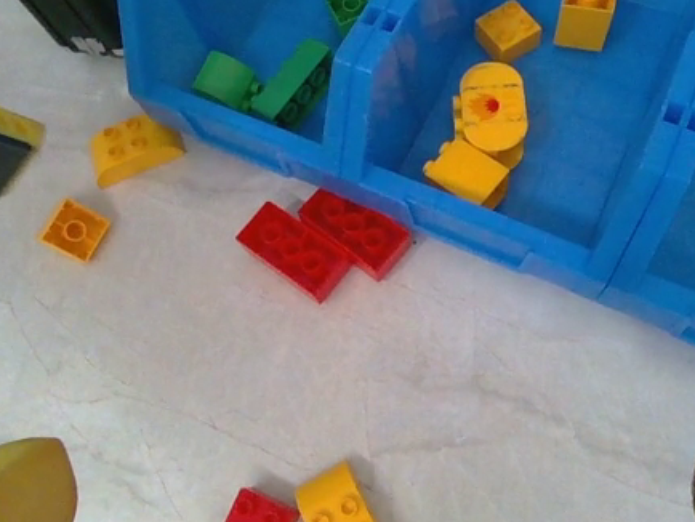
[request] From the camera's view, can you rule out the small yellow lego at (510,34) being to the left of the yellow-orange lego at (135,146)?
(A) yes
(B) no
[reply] (A) yes
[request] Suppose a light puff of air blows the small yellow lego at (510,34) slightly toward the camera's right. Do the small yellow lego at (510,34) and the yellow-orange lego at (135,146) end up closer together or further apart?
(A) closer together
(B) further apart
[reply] (B) further apart
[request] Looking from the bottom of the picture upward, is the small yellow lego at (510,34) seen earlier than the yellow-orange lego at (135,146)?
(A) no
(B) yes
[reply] (A) no
